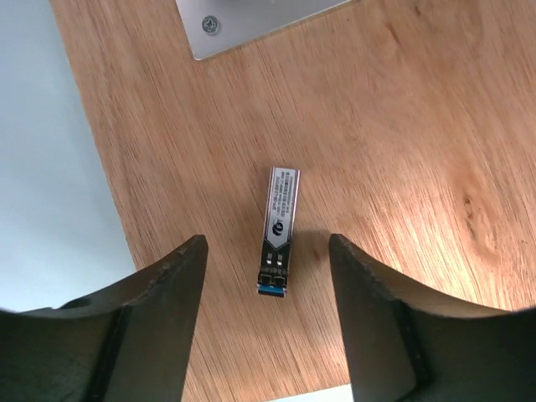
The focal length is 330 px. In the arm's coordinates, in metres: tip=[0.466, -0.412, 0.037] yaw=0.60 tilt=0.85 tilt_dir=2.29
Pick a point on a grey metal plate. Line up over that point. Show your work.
Grey metal plate: at (244, 20)
Where the gripper would land: (266, 242)
Error right in the image ≈ -0.009 m
Error up in the image ≈ 0.101 m
Image right, in the arm's axes = (cos(yaw), sin(yaw)) = (cos(0.60), sin(0.60)) = (0.825, 0.565)
Image up, in the arm's axes = (-sin(yaw), cos(yaw)) = (-0.565, 0.825)
Move = error right × image right + error up × image up = -0.009 × (0.825, 0.565) + 0.101 × (-0.565, 0.825) = (-0.064, 0.078) m
New position = tip + move = (0.466, -0.412) + (-0.064, 0.078) = (0.402, -0.334) m
Distance to move = √((-0.064)² + 0.078²) = 0.101 m
Lined up before moving (within 0.02 m)? 0.101 ≥ 0.02, so no
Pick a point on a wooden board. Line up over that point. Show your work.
Wooden board: at (399, 102)
Where the gripper would land: (266, 242)
Error right in the image ≈ 0.060 m
Error up in the image ≈ 0.062 m
Image right, in the arm's axes = (cos(yaw), sin(yaw)) = (cos(0.60), sin(0.60)) = (0.825, 0.565)
Image up, in the arm's axes = (-sin(yaw), cos(yaw)) = (-0.565, 0.825)
Move = error right × image right + error up × image up = 0.060 × (0.825, 0.565) + 0.062 × (-0.565, 0.825) = (0.014, 0.085) m
New position = tip + move = (0.466, -0.412) + (0.014, 0.085) = (0.480, -0.327) m
Distance to move = √(0.014² + 0.085²) = 0.086 m
Lined up before moving (within 0.02 m)? 0.086 ≥ 0.02, so no
